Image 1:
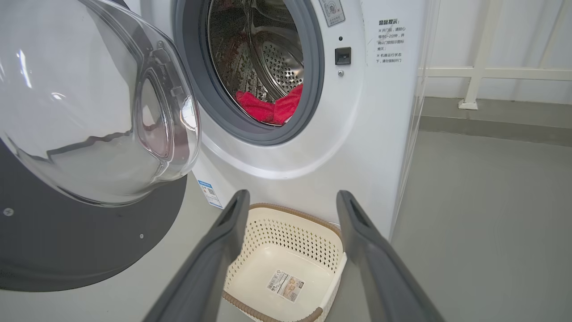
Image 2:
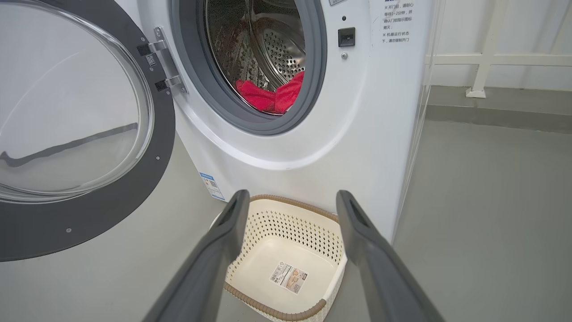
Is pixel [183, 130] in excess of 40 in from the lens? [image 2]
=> no
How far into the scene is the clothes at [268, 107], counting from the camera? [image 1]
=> 21.0 in
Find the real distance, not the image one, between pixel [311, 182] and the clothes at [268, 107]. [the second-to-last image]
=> 8.7 in
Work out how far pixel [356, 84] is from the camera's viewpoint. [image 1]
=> 12.4 in
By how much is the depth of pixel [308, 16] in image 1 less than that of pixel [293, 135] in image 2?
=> 5.7 in
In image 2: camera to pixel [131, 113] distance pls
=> 18.0 in
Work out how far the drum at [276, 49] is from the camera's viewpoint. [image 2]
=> 29.5 in
